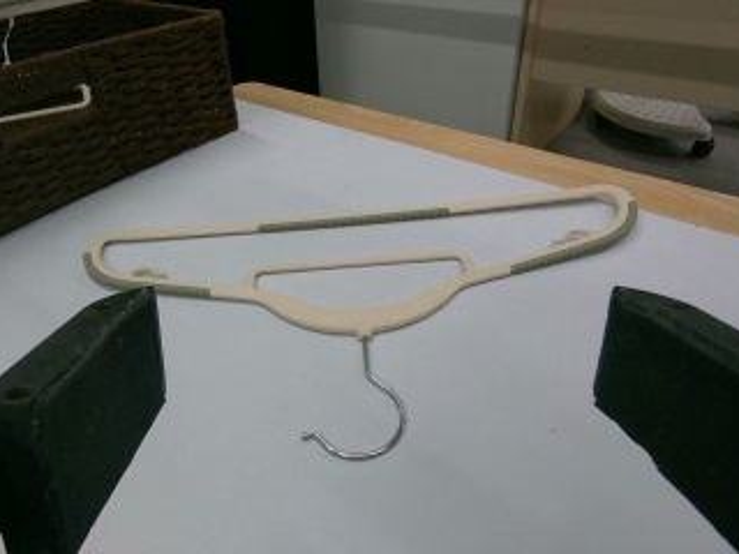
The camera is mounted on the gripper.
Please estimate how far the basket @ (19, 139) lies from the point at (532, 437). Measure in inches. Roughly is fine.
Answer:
Best guess: 17 inches.
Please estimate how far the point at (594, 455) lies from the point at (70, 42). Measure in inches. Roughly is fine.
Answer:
Best guess: 28 inches.
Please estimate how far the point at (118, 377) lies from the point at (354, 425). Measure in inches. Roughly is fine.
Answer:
Best guess: 7 inches.
